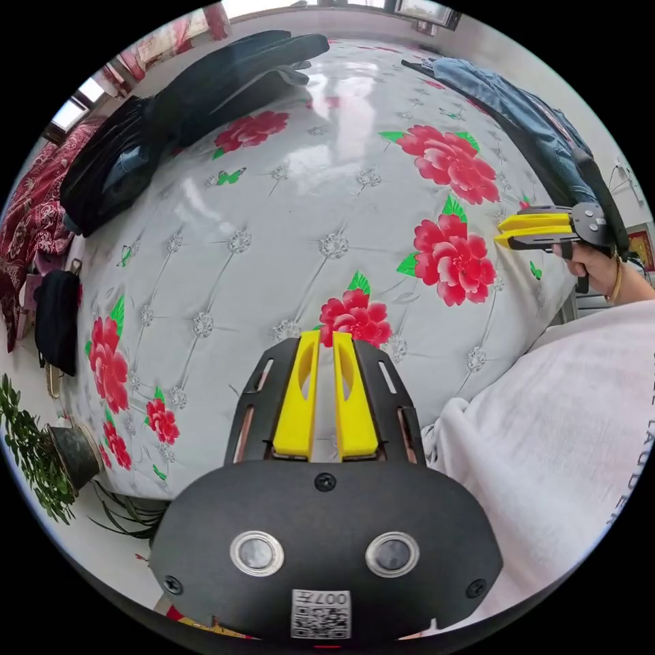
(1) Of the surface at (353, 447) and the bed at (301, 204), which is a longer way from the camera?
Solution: It's the bed at (301, 204).
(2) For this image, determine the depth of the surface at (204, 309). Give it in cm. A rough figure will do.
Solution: Around 21cm.
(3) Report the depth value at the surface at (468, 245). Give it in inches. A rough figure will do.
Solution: Its depth is about 8in.
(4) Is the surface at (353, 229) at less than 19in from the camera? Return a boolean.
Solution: true
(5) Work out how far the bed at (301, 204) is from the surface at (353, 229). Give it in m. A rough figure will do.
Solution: ~0.07m
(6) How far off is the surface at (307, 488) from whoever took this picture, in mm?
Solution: 44mm from the camera.
